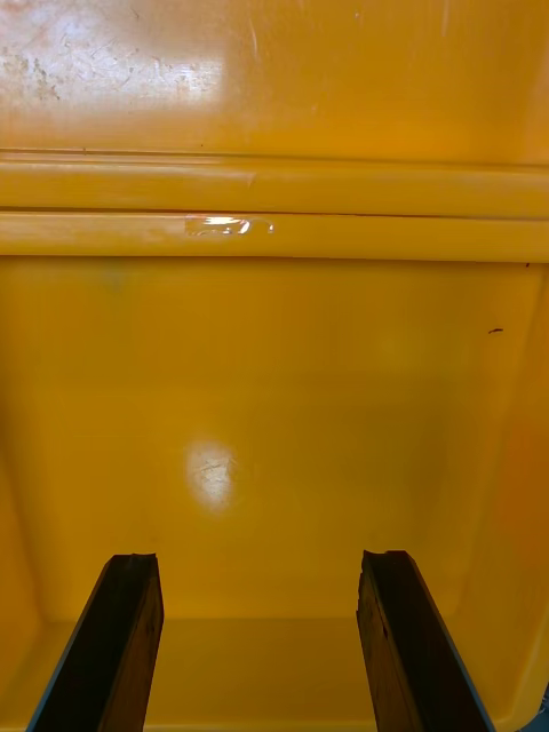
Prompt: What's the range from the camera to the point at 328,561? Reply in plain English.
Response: About 30cm from the camera.

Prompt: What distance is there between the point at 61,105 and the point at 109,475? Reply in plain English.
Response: Close to 20cm.

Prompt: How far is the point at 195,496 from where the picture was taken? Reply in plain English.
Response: Estimated at 28cm.

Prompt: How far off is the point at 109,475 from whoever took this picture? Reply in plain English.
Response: Approximately 27cm.

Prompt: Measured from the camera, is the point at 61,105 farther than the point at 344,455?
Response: No.

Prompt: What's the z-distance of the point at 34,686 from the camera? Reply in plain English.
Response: It's 28cm away.

